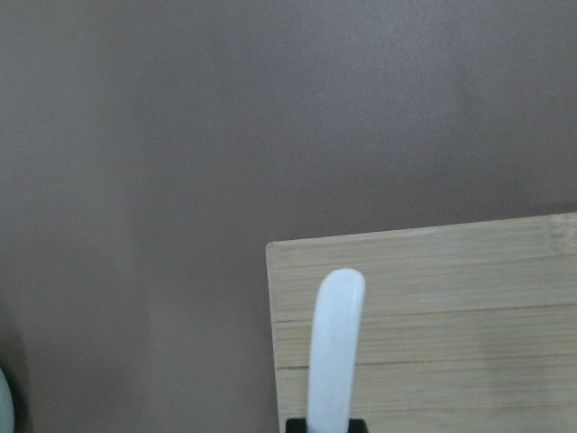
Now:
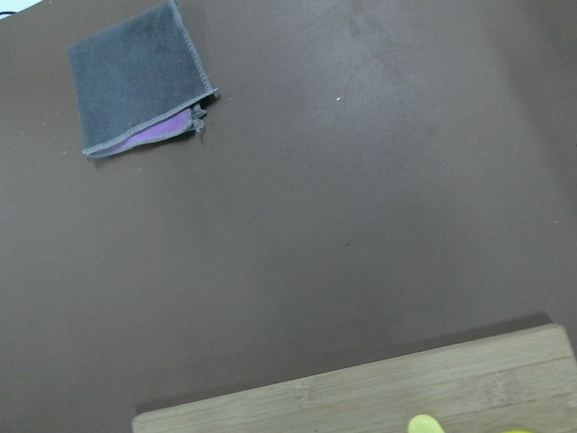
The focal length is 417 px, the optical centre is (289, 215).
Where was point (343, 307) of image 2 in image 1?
out of view
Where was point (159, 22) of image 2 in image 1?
out of view
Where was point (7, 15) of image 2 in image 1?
out of view
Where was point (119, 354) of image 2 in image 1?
[245, 155]
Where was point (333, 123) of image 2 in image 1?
out of view
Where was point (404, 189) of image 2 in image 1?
out of view
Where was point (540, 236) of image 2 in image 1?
out of view
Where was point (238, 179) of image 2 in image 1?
out of view
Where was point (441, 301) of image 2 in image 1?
out of view
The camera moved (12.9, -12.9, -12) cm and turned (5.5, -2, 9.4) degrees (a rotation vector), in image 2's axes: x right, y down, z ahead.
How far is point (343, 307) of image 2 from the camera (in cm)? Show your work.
Match in image 1: out of view, so can't triangulate
Depth by eye ≈ 33.1 cm
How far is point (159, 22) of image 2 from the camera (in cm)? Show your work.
Match in image 1: out of view, so can't triangulate
Depth by eye ≈ 39.5 cm
